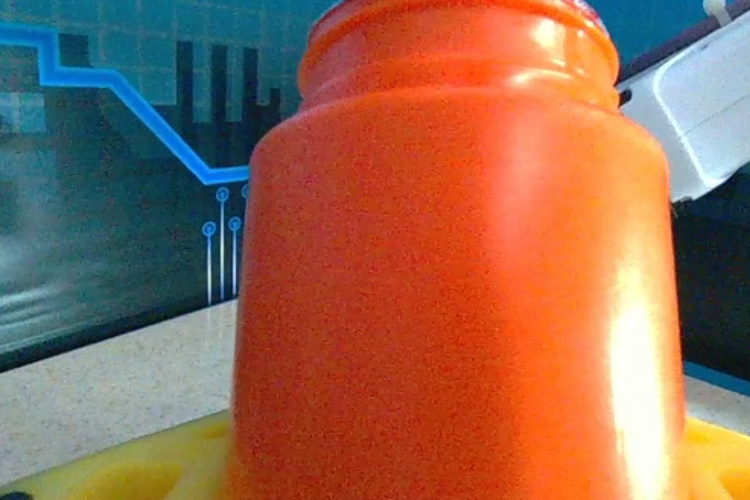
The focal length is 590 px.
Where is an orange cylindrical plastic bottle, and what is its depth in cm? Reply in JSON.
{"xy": [460, 403], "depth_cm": 5.1}
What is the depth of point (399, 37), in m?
0.062
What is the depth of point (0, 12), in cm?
47.5
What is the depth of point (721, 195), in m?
0.662
